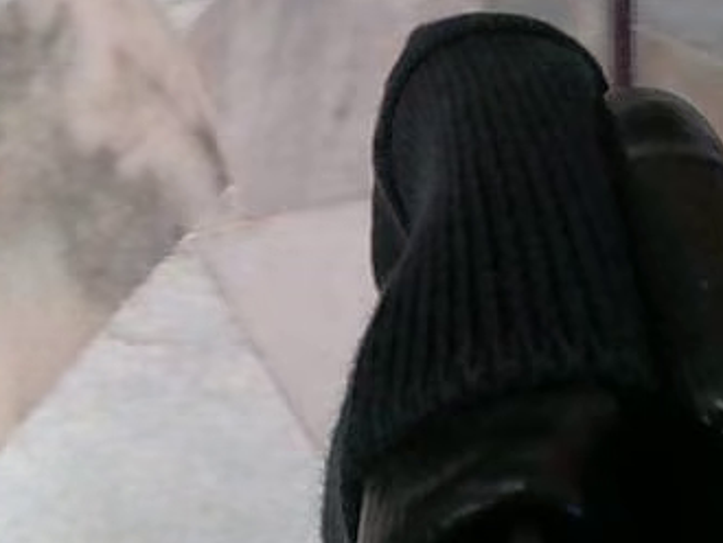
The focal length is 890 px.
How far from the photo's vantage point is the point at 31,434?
78.2 centimetres

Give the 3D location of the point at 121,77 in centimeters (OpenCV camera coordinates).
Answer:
(-22.7, -18.4, 84.6)

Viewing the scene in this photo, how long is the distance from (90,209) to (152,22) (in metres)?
0.190

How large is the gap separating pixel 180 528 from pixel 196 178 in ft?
0.965

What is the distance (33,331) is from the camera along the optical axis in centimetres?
80.2

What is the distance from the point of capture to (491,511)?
82 mm

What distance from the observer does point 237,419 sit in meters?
0.760

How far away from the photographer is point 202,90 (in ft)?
2.726

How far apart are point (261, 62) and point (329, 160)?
4.77 inches

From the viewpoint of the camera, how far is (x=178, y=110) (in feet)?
2.723

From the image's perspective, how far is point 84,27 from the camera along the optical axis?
0.864 metres

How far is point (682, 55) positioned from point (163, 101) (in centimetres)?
48.6

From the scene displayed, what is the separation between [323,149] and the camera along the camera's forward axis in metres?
0.802

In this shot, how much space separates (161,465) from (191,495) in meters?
0.036

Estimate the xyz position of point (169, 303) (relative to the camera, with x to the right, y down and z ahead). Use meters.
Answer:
(-0.164, 0.026, 0.790)

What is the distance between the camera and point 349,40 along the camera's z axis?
2.695ft

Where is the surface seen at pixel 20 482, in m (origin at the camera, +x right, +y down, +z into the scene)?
(-0.277, 0.170, 0.775)
